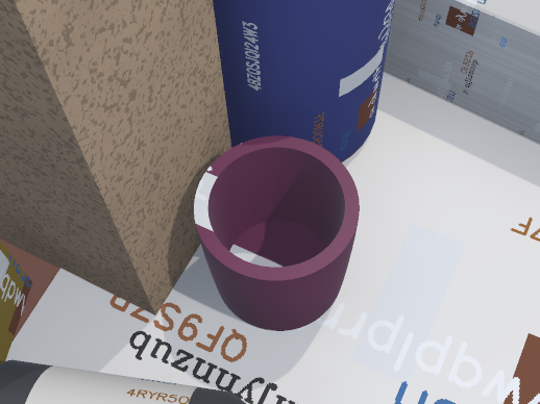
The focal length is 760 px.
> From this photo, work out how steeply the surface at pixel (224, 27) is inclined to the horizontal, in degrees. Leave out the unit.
90
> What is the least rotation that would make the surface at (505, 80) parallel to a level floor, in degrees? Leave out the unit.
90
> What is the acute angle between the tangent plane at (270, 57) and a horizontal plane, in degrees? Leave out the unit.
90
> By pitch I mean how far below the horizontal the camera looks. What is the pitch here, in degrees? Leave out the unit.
61
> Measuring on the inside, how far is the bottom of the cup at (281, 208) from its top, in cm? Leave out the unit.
5.0
